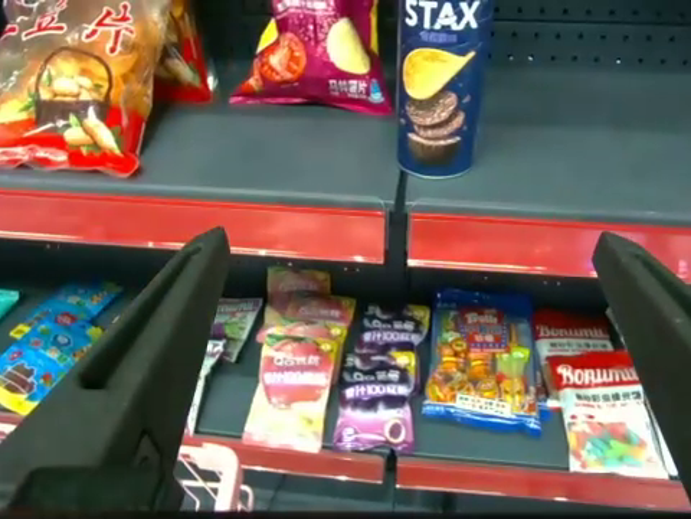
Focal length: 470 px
> How far is point (313, 205) from me, looking through this camera? [inches]
14.3
> What's the camera depth reading for point (294, 453)? [inches]
25.3
> distance from point (74, 415) to point (223, 154)? [inches]
14.7
> Point (223, 154) — depth? [inches]
16.8
> Farther one, point (74, 415) or point (590, 436)?
point (590, 436)
